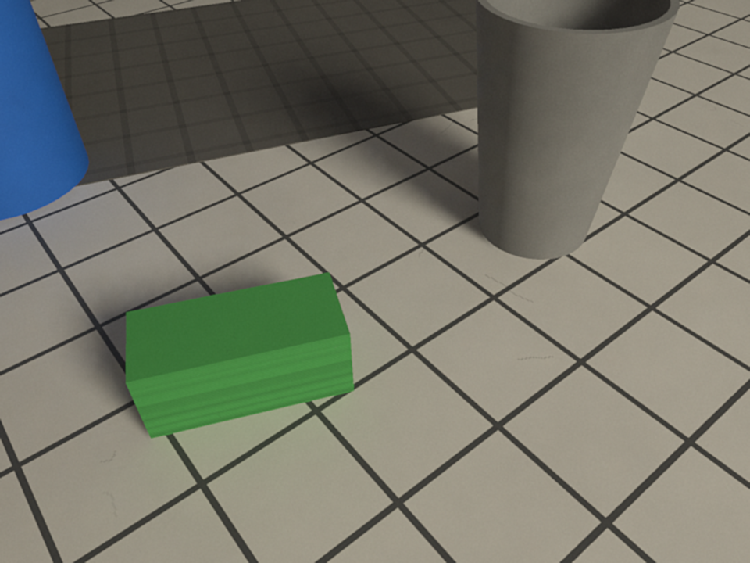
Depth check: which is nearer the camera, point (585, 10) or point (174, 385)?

point (174, 385)

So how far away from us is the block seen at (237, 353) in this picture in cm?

20.8 centimetres

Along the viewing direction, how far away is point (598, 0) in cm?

26.0 centimetres

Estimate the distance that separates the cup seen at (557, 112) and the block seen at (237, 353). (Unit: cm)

14.0 centimetres

